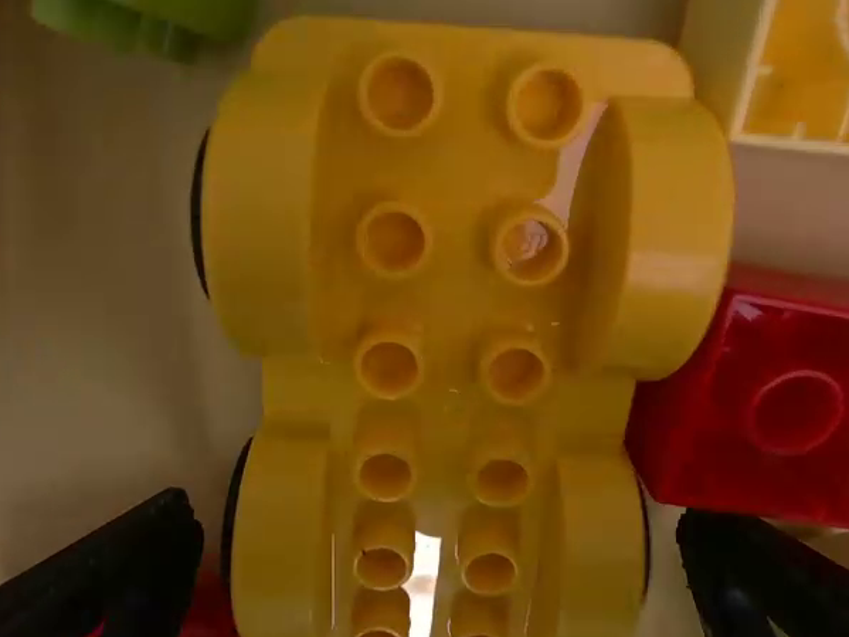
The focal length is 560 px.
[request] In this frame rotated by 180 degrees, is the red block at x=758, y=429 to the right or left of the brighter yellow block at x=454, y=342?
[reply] Left
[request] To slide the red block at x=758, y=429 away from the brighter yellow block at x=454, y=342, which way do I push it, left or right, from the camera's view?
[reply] Right
